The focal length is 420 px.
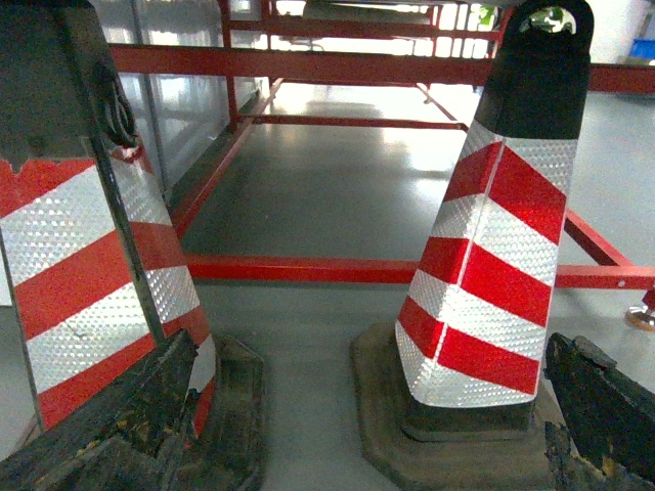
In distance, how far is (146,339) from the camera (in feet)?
1.499

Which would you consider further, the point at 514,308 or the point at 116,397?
the point at 514,308

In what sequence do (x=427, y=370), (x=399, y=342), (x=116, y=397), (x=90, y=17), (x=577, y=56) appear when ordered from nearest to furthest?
1. (x=116, y=397)
2. (x=90, y=17)
3. (x=577, y=56)
4. (x=427, y=370)
5. (x=399, y=342)

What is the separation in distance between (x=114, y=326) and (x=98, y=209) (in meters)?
0.132

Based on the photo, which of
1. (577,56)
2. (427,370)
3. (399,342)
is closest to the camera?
(577,56)

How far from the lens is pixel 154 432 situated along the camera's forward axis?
0.266ft

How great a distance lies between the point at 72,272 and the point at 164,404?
401 mm

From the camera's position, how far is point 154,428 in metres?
0.081

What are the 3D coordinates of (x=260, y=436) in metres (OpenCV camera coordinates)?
(-0.116, 0.276, 0.627)

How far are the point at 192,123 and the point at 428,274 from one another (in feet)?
3.863

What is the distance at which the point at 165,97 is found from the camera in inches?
48.06

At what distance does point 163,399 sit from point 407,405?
63.9 centimetres

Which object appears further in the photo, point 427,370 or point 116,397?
point 427,370

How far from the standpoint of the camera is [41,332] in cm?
43.4

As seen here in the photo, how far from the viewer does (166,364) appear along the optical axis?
0.280 feet

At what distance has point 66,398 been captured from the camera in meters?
0.462

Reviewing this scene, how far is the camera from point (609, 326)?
3.148 ft

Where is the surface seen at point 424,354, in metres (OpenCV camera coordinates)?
(0.129, 0.148, 0.615)

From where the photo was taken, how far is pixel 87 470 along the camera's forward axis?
0.062 metres

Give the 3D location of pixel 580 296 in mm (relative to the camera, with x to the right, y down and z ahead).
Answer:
(623, 105, 1054)

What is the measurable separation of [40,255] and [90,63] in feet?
0.619

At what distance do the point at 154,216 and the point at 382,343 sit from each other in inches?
20.74

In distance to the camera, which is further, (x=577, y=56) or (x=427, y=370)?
(x=427, y=370)
